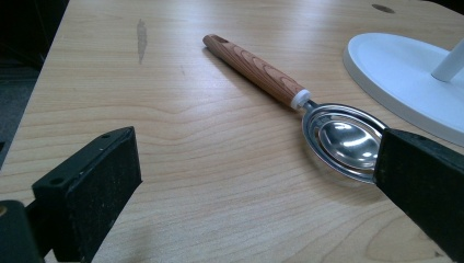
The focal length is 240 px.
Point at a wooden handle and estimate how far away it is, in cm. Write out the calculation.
Position in the image: (279, 84)
Endpoints: (246, 76), (259, 58)
Span in the image = √((259 - 246)² + (76 - 58)²) = 22 px
True span ≈ 1.8 cm
Depth = focal length × true span / span in the image = 240 × 1.8 / 22 = 19.6 cm
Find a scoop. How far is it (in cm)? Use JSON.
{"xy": [341, 129], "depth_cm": 16.2}
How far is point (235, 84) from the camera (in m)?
0.20
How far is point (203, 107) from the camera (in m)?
0.18
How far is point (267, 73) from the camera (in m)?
0.19
